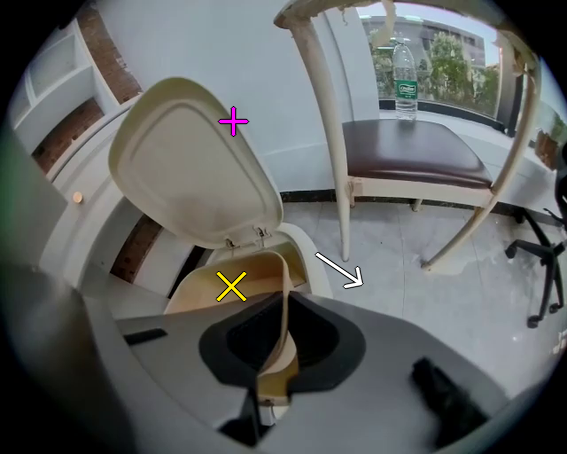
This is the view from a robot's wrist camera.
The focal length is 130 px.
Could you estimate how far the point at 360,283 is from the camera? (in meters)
0.457
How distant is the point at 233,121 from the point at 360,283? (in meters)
0.583
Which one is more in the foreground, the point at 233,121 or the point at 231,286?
point at 233,121
